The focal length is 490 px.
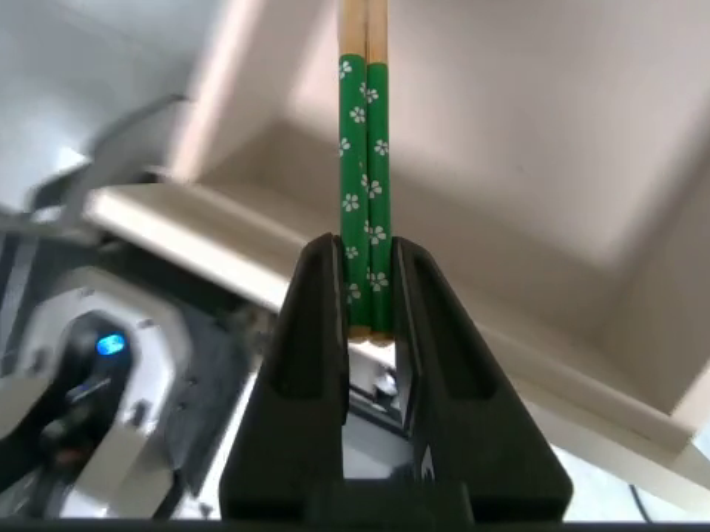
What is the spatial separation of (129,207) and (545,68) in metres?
0.321

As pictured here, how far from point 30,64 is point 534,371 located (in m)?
0.926

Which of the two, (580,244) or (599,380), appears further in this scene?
(580,244)

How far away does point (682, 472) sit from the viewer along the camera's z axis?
267 mm

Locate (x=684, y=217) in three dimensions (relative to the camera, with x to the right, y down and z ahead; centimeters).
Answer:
(23.3, -3.4, 35.4)

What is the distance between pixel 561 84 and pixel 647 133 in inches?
2.93

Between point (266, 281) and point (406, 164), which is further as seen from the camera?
point (406, 164)

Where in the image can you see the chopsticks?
(364, 133)

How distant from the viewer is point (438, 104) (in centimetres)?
40.3

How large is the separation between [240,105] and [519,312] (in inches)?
11.24

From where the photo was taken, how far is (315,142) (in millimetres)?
425

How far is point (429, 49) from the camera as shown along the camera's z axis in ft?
1.289

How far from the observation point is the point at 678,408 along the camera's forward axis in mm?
279

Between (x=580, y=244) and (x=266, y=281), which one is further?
(x=580, y=244)

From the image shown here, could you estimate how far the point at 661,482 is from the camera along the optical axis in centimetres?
26.4

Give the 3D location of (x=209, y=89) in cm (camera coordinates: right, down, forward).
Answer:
(-9.2, -11.2, 30.0)

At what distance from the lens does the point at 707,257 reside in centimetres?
30.9

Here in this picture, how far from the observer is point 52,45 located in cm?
78.2
